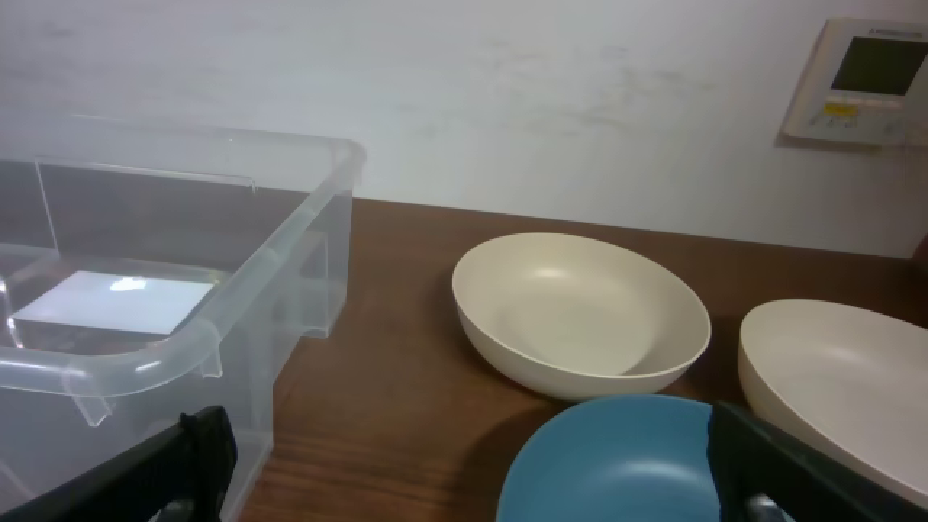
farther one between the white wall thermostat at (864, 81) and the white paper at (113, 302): The white wall thermostat
